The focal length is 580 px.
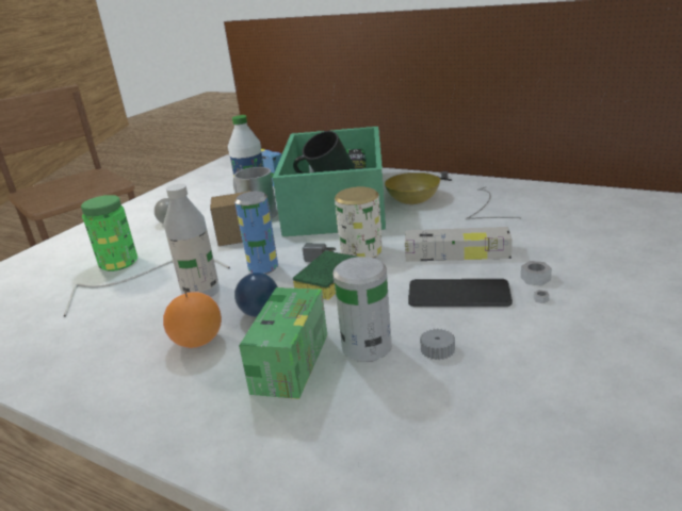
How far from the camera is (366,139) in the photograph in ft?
4.297

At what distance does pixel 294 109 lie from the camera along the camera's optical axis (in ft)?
5.196

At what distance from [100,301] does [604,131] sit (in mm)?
1046

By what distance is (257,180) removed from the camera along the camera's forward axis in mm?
1142

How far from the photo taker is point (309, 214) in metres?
1.083

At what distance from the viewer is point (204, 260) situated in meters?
0.896

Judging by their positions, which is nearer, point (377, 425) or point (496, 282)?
point (377, 425)

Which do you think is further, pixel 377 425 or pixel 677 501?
pixel 377 425

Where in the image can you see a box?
[285, 343]

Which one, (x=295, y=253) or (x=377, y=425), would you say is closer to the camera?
(x=377, y=425)

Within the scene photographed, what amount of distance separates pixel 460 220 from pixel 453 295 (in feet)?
0.938

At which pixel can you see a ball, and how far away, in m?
(254, 293), 0.818 m

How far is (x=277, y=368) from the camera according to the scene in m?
0.670

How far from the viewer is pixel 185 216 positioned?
86.3 centimetres

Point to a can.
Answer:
(257,232)

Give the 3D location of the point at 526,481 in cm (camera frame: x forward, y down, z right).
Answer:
(55.0, 21.6, 17.7)

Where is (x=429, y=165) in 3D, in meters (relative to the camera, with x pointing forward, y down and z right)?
(1.455, -0.227, 0.225)

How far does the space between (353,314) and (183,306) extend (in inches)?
9.23

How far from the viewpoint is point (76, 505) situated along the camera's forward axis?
5.062 feet

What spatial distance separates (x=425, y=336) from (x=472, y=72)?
2.571 feet
